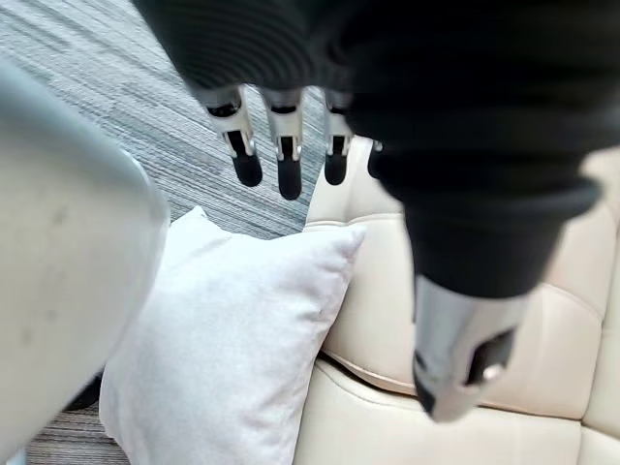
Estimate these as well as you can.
Find the real distance, not the image one, between the white cushion at x=223, y=339 and the spot at x=598, y=246.

28.0 inches

Along the viewing direction, how far away is the spot at x=502, y=407?

16.1 inches

What's the range from the camera to the spot at x=538, y=384?

18.0 inches

distance camera the spot at x=594, y=373

23.2 inches

Can you tell how much farther the camera is from the spot at x=598, y=246 than from the white cushion at x=223, y=339?

10.5 inches

Distance from camera: which is greater, the spot at x=237, y=21 or the spot at x=37, y=242?

the spot at x=37, y=242

How far away does the spot at x=219, y=72 sit from the point where this was shot?

3.0 inches

